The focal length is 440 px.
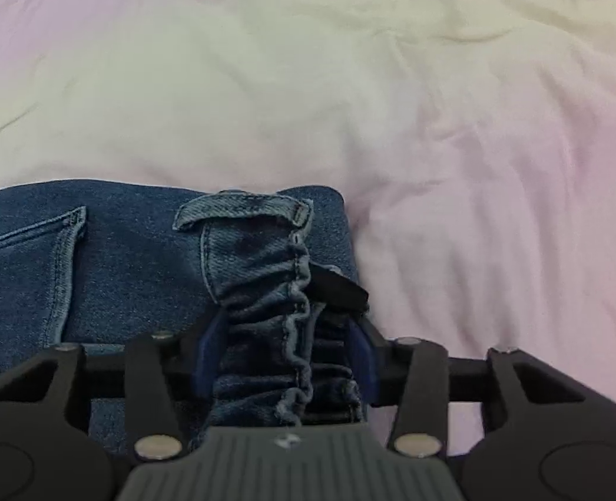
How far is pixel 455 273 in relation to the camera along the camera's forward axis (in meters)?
0.217

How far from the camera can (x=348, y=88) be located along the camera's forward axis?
282 millimetres

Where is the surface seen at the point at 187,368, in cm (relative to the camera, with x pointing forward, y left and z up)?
(9.1, 2.6, -2.6)

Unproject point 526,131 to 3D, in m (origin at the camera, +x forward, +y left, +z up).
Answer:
(0.244, -0.138, 0.073)

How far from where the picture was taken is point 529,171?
23.2 centimetres

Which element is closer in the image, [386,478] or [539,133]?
[386,478]

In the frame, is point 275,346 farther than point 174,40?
No

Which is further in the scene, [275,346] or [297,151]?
[297,151]

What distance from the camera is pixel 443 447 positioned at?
61 millimetres

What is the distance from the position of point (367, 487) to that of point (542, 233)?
8.06 inches

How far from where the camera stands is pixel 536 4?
0.285 m

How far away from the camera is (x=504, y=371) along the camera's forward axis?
0.266 feet

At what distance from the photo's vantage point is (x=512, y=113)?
25.2cm

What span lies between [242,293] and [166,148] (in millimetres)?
192

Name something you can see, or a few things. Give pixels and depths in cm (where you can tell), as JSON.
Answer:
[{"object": "pink bedding", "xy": [413, 84], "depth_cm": 27.4}, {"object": "denim pants", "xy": [118, 290]}, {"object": "gathered waistband", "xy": [289, 308], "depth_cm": 13.7}]

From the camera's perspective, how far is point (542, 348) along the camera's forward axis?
0.190m

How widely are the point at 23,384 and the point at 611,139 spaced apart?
31.1 cm

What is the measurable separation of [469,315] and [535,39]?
0.222 metres
